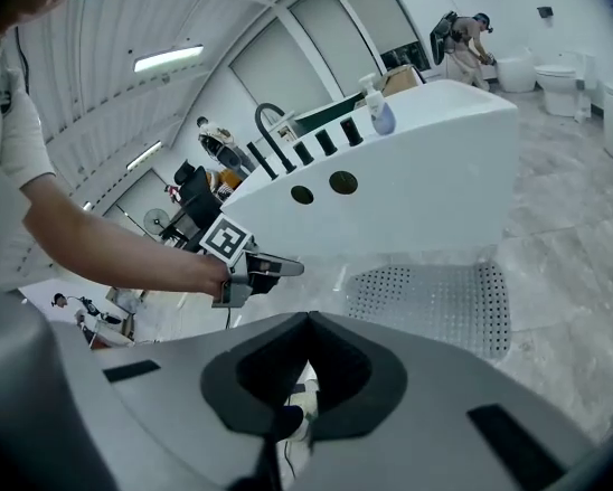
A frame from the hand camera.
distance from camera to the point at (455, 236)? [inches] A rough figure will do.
Looks like 22 inches.
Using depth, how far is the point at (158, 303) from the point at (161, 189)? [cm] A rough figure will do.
Around 448 centimetres.
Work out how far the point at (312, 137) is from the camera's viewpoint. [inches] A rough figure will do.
Close to 43 inches.
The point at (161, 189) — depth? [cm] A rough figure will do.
Depth: 474 centimetres.
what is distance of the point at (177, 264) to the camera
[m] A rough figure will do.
The depth is 0.24 metres.
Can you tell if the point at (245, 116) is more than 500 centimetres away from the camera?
no
